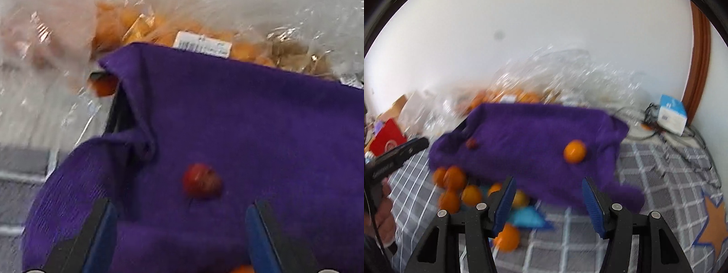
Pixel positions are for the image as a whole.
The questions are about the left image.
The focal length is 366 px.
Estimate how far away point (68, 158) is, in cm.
19.2
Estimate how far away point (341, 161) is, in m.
0.302
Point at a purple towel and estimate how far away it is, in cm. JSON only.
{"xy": [306, 132], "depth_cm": 32.8}
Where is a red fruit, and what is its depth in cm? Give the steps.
Pixel: (202, 180)
Edge pixels: (182, 180), (221, 180)
Apparent size = 221 - 182 = 39 px
Actual size ~ 2.5 cm
Distance = focal length * actual size / apparent size = 366 * 2.5 / 39 = 23.5 cm
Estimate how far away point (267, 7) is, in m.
0.408
